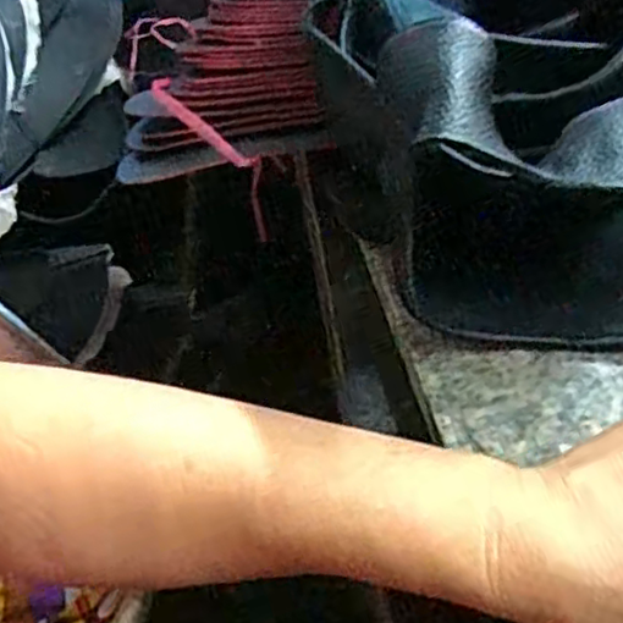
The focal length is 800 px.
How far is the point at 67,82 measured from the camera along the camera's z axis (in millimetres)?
758

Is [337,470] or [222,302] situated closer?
[337,470]

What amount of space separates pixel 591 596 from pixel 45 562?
0.621 feet

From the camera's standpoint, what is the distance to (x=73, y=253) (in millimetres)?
611

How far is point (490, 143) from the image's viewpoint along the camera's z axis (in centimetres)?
25.9

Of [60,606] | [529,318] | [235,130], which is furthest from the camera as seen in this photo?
[60,606]

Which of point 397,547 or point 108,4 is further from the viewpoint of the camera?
point 108,4

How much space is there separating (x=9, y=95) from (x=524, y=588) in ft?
2.149

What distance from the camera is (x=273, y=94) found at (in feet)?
1.463

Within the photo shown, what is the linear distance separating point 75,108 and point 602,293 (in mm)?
572

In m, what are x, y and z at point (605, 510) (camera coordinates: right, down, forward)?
(0.098, 0.065, 0.275)

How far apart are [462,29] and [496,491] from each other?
163 millimetres

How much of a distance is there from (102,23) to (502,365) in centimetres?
60.5

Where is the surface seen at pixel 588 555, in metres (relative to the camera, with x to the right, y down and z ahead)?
(0.089, 0.077, 0.266)

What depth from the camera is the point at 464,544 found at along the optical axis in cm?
27.6

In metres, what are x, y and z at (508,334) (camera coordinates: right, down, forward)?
(0.090, 0.010, 0.366)

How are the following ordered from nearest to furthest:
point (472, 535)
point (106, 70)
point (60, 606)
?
point (472, 535) < point (60, 606) < point (106, 70)

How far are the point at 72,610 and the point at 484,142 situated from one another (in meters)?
0.417

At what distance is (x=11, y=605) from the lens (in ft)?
1.710

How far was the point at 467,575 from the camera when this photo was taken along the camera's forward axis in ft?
0.905

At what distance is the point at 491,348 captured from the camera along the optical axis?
0.363m

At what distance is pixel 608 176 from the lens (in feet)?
0.910

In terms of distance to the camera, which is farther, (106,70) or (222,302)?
(106,70)
